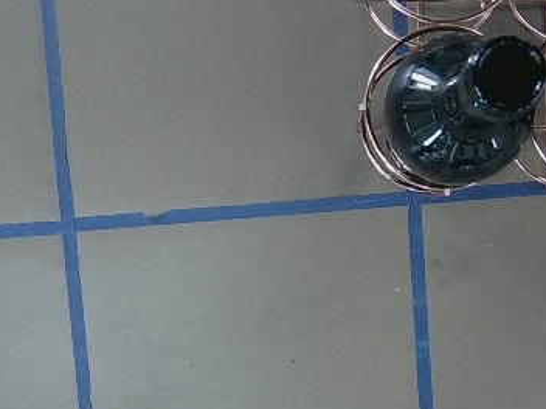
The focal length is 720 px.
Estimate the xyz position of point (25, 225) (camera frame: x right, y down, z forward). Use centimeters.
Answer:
(-17.4, 1.5, 52.2)

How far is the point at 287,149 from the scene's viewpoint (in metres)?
0.502

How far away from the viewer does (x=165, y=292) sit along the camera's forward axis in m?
0.512

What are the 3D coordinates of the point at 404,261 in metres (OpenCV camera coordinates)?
(0.091, 0.039, 0.494)

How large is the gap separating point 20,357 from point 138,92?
208 millimetres

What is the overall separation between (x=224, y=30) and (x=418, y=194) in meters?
0.175

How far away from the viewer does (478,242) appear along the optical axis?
488 millimetres

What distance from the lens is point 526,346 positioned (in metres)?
0.486

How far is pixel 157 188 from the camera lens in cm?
51.1

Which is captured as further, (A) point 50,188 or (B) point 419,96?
(A) point 50,188

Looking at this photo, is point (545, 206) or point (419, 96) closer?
point (419, 96)

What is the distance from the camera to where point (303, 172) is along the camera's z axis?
0.501 metres

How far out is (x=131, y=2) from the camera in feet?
1.678

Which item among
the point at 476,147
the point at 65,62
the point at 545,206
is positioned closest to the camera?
the point at 476,147

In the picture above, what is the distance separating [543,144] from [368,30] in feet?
0.471

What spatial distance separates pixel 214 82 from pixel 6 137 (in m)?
0.151

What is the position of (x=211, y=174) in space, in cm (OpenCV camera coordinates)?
(-4.2, -2.1, 50.7)

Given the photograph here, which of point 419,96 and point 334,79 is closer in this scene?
point 419,96

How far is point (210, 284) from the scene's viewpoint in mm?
509

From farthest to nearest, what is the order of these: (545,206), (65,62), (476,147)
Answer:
(65,62) → (545,206) → (476,147)

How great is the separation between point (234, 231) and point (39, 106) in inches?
6.36

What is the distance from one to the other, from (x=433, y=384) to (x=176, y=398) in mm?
184

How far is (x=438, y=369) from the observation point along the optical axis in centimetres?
49.3
